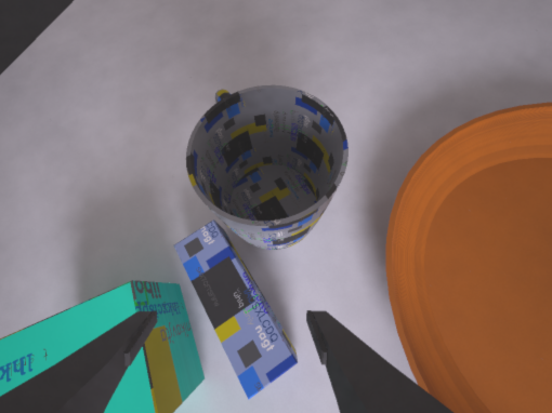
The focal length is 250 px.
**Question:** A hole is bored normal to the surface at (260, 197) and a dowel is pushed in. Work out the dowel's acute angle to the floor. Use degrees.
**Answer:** 90

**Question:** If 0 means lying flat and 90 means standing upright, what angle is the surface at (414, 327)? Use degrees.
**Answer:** 36

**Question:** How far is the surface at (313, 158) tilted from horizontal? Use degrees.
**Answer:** 87

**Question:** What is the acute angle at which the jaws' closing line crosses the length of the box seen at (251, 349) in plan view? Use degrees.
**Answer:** 58

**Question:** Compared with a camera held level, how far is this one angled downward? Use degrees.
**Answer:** 71

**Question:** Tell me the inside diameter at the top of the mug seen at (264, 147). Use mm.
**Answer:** 77

